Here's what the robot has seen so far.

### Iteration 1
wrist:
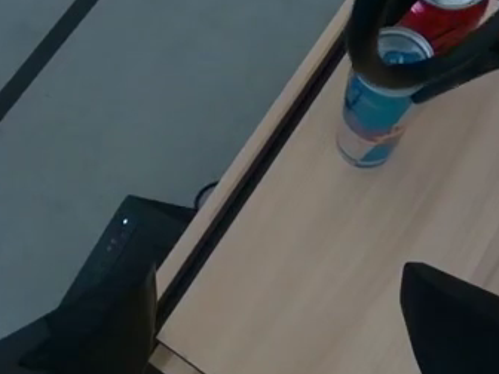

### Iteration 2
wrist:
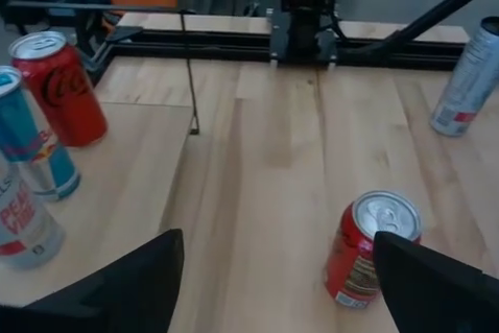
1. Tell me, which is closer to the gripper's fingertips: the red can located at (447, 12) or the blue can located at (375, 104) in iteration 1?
blue can
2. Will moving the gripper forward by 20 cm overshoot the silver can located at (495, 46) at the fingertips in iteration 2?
Nope

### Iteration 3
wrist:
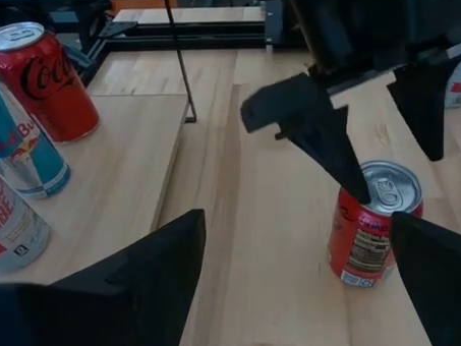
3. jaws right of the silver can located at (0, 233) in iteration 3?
Yep
